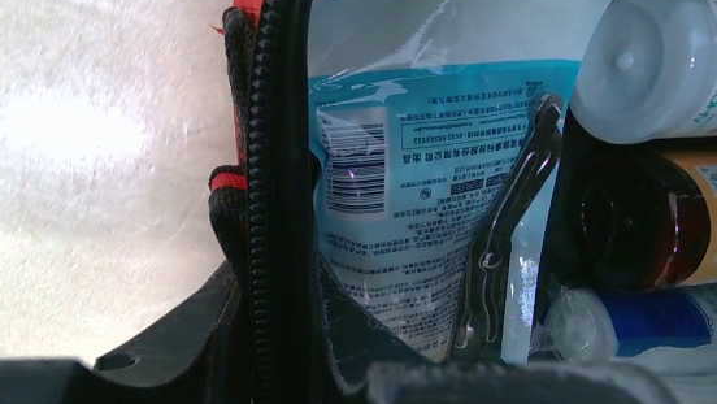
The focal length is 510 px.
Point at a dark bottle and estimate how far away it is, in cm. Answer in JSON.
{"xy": [643, 204], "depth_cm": 15.3}
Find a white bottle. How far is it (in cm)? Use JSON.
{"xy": [646, 85], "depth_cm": 14.2}
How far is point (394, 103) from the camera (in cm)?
13.3
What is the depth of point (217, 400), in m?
0.069
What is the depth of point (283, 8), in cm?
8.5
